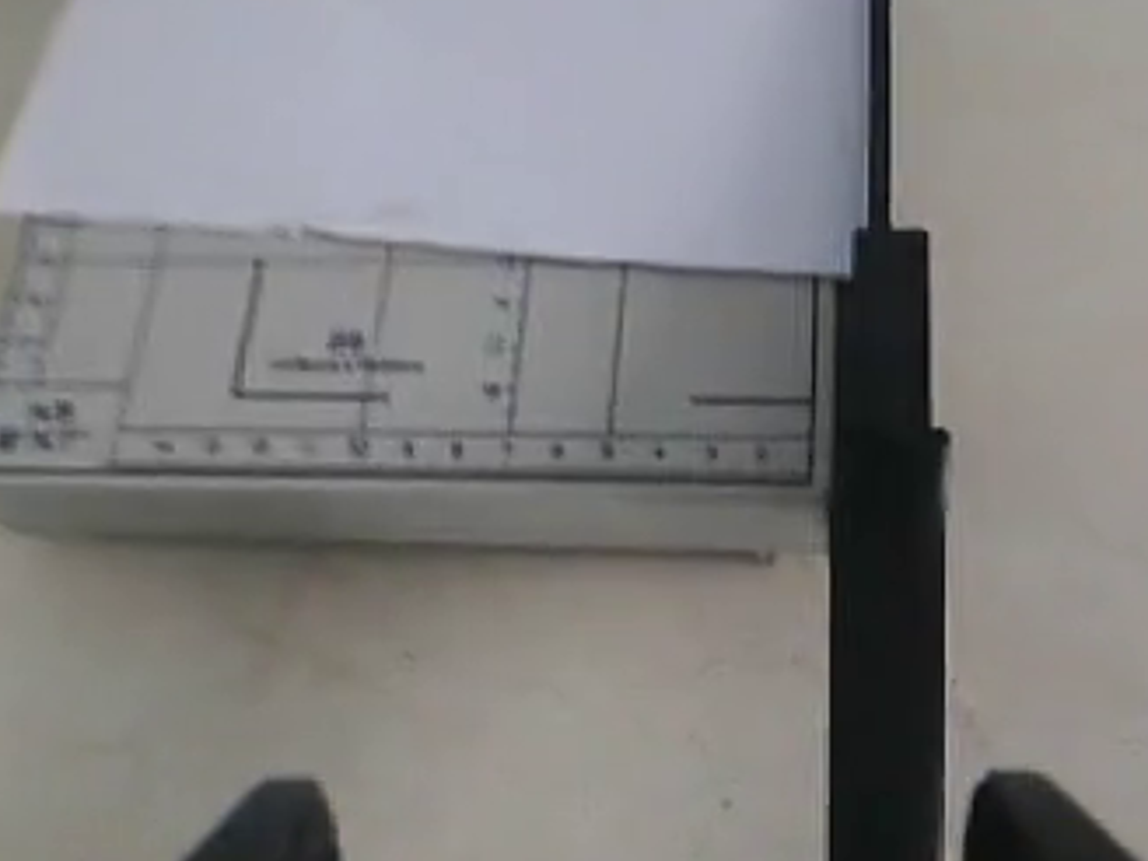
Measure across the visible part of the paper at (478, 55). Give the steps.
Physical size: about 18.6 cm
Endpoints: (60, 24), (866, 85)
Size in pixels = sqrt((866 - 60)^2 + (85 - 24)^2) = 808 px
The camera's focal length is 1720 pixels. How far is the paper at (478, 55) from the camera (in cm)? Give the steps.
Depth = focal length * physical size / size in pixels = 1720 * 18.6 / 808 = 39.6 cm
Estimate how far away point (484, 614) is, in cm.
36.6
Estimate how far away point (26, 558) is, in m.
0.38
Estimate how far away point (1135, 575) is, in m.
0.35
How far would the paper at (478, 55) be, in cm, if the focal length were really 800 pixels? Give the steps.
Depth = focal length * physical size / size in pixels = 800 * 18.6 / 808 = 18.4 cm
